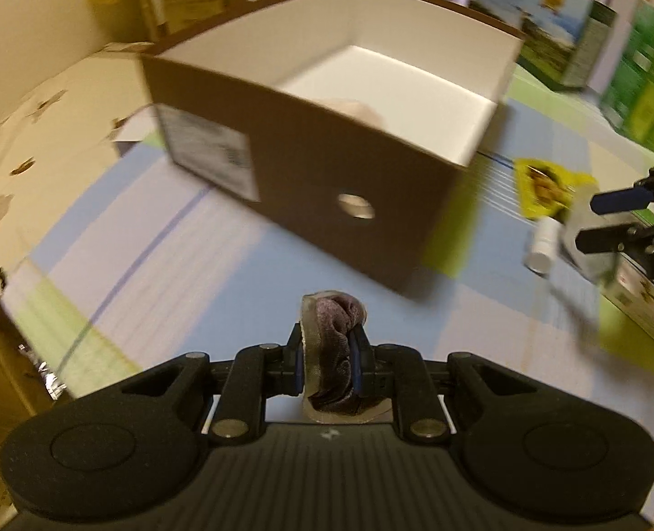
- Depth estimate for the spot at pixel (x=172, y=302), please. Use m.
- About 0.218 meters
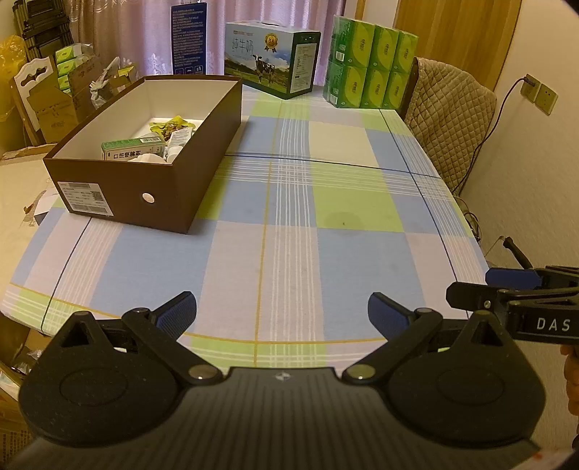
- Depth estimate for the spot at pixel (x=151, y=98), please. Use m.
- About 0.534 meters
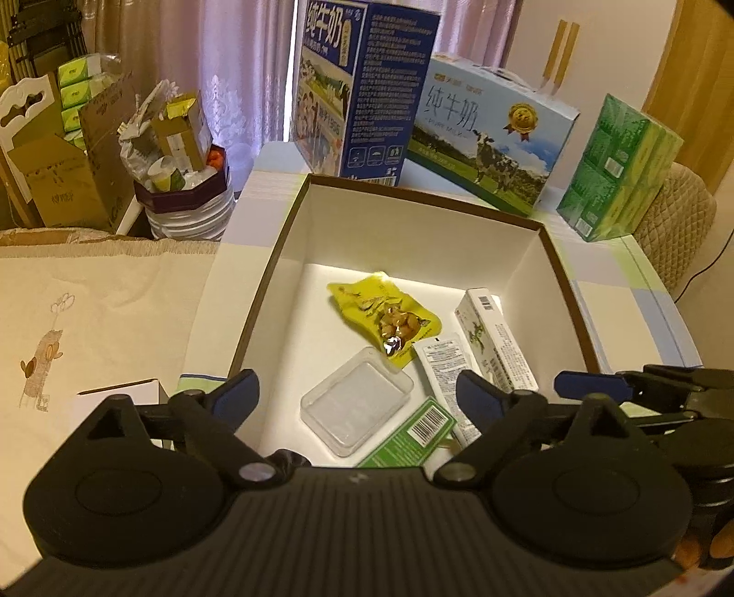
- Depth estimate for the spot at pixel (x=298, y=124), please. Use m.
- About 0.514 meters
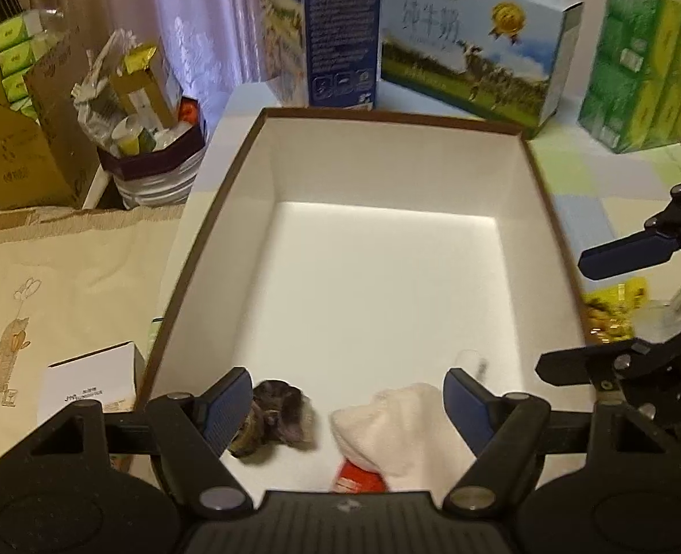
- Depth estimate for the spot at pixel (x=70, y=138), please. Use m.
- About 0.881 meters
